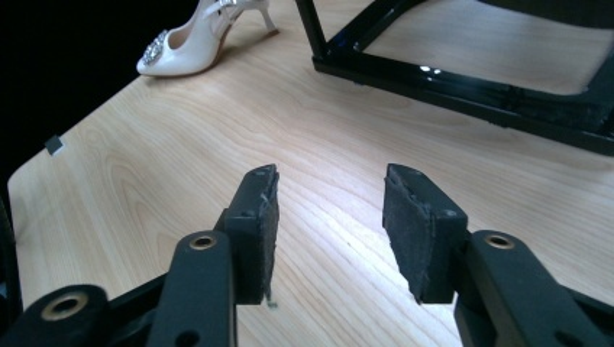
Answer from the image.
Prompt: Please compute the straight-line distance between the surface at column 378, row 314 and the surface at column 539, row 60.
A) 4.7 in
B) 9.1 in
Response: B

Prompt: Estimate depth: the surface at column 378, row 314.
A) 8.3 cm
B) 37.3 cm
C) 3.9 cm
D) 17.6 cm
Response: D

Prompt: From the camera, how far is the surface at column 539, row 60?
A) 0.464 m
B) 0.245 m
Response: B

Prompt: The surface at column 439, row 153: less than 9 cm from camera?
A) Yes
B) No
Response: B

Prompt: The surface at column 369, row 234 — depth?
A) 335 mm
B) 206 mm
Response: B

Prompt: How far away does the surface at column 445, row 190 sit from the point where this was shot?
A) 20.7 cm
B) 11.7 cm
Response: A

